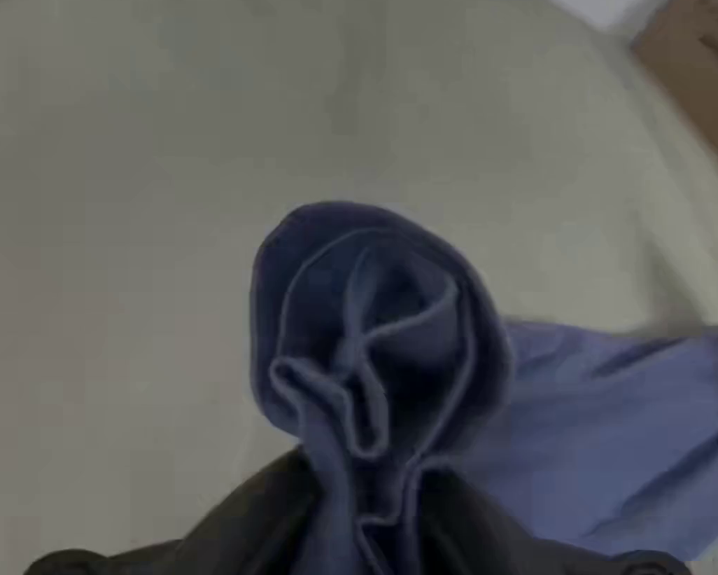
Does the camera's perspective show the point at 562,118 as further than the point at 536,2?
No

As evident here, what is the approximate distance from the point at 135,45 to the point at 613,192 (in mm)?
453

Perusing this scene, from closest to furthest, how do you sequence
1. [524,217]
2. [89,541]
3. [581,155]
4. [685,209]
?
[89,541]
[524,217]
[581,155]
[685,209]

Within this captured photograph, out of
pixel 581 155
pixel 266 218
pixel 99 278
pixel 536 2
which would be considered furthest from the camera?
pixel 536 2

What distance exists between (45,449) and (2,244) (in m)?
0.104

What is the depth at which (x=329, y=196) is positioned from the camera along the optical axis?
0.725 feet

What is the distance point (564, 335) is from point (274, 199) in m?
0.191

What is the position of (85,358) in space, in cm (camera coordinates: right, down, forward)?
(-11.6, 3.3, 14.3)

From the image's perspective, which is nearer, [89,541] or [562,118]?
[89,541]

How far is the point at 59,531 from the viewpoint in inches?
4.30

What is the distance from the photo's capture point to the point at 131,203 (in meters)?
0.180

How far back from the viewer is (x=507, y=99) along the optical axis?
35.3 centimetres

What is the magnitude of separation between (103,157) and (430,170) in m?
0.207

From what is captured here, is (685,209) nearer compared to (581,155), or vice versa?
(581,155)

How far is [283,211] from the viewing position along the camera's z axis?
0.678ft

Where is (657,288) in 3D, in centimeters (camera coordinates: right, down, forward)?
(27.1, 0.8, 29.7)

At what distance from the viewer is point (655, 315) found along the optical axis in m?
0.279

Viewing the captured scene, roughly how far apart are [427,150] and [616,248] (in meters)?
0.191

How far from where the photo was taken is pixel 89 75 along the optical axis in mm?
204

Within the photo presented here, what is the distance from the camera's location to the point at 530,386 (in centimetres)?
20.9

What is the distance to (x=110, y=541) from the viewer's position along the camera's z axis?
0.116m

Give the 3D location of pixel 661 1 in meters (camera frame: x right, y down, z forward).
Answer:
(0.881, -0.789, 0.711)

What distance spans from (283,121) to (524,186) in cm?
19.0
